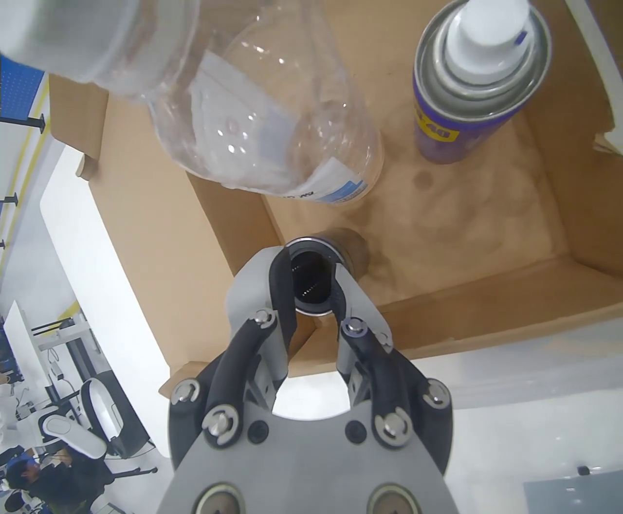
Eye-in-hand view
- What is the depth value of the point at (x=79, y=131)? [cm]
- 25.0 centimetres
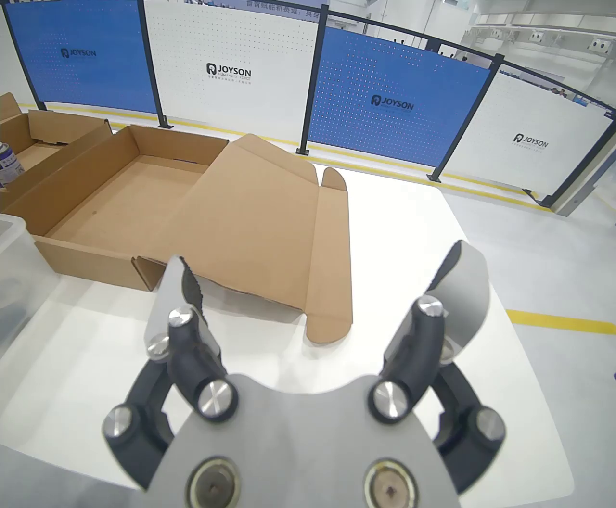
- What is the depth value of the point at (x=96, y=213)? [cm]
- 35.9 centimetres
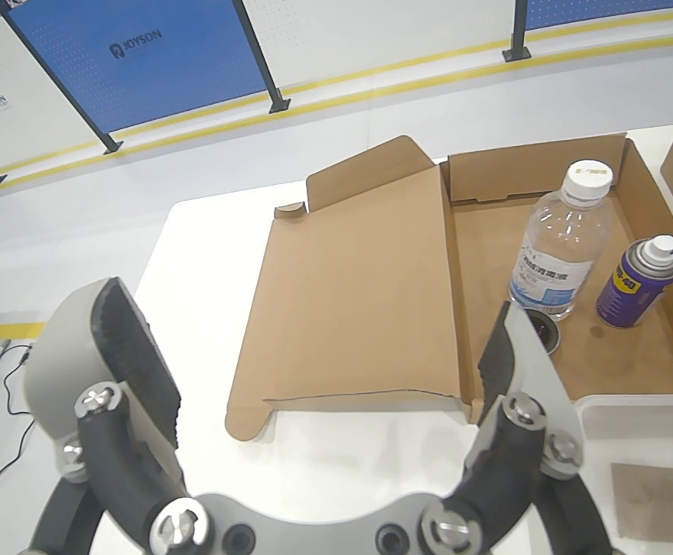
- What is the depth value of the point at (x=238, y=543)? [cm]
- 6.0 centimetres
